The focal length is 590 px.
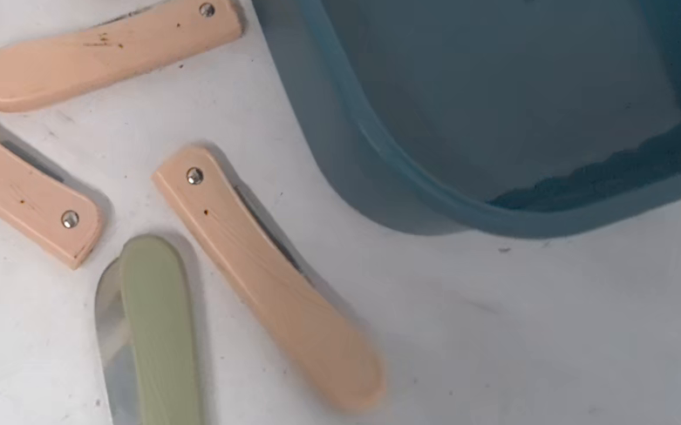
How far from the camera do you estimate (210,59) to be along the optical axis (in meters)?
0.22

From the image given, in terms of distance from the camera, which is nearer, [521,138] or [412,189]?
[412,189]

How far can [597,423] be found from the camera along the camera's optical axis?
9.22 inches

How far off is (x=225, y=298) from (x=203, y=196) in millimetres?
33

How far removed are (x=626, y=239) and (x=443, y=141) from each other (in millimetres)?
74

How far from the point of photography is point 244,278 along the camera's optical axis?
19.3cm

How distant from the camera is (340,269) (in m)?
0.21

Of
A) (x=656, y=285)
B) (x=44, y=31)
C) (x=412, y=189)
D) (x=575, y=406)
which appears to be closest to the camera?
(x=412, y=189)

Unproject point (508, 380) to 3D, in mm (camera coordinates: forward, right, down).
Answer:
(227, 52, 52)

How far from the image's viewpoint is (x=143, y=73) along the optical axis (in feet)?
0.66

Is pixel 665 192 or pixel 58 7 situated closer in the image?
pixel 665 192

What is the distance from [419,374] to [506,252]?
53 millimetres

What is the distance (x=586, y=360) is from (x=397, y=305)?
6.7 centimetres

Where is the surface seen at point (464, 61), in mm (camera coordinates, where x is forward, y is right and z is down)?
(247, 45, -55)

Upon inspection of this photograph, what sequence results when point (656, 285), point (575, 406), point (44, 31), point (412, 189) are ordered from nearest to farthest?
point (412, 189)
point (44, 31)
point (575, 406)
point (656, 285)

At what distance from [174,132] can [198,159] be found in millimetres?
17

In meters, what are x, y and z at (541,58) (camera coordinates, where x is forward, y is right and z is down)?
(0.258, 0.074, -0.057)

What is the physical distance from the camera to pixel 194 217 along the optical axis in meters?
0.19

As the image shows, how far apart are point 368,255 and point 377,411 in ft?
0.16

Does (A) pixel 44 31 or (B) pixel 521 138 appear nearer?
(A) pixel 44 31

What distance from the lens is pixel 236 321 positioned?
19.9 cm

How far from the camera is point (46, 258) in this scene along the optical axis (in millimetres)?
182

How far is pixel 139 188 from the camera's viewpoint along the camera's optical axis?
197mm
